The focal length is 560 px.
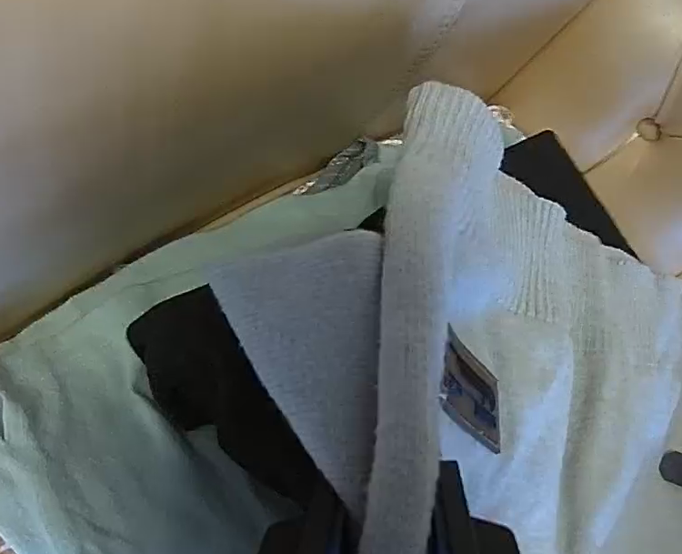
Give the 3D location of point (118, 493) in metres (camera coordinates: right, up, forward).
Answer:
(-0.074, -0.068, 0.164)

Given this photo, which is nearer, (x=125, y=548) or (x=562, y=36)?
(x=125, y=548)

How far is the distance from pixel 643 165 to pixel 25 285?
47.4 centimetres

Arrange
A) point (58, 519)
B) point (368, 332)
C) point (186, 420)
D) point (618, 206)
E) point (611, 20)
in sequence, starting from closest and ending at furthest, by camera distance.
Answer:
point (368, 332)
point (58, 519)
point (186, 420)
point (611, 20)
point (618, 206)

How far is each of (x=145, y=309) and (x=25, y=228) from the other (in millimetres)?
63

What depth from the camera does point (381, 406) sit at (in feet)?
0.344

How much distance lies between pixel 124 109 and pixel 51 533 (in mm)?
132

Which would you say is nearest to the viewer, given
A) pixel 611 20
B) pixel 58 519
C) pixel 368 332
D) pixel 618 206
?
pixel 368 332

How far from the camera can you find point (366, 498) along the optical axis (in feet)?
0.323

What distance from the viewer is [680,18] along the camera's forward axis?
0.351 m

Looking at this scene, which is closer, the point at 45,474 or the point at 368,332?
the point at 368,332

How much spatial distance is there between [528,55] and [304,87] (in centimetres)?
27.4

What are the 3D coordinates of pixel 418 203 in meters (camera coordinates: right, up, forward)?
(0.017, 0.017, 0.125)

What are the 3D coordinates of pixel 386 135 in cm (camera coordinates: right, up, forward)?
(2.7, 8.6, 33.2)

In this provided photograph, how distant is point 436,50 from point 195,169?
14.5cm

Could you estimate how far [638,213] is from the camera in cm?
46.3

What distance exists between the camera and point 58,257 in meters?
0.189

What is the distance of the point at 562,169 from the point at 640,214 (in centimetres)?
21.9

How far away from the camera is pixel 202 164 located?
0.719 ft

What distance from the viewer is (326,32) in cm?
20.6

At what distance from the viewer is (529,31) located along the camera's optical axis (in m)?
0.354

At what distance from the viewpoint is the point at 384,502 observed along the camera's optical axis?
0.316 ft

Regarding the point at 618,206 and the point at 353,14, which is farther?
the point at 618,206
